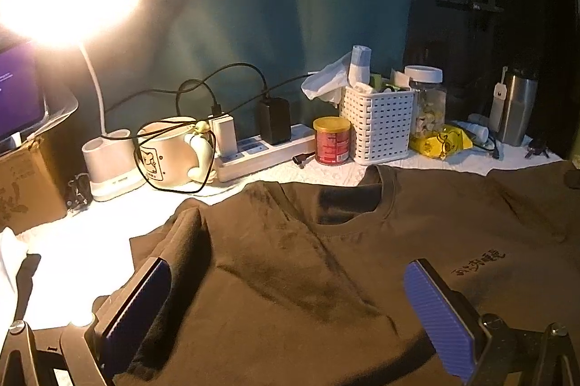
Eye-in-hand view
**Question:** Is pulling the mug to the left in the photo a way to move it away from the steel flask?
**Answer:** yes

**Question:** If the jar is the target, which direction of camera turn would correct the aim, left or right?
**Answer:** right

**Question:** Which would survive longer if the image were gradually cropped from the right: the power strip or the steel flask?
**Answer:** the power strip

**Question:** If the gripper were lined up over the mug but meant to reach the jar, which way should it shift in the image, left or right?
**Answer:** right

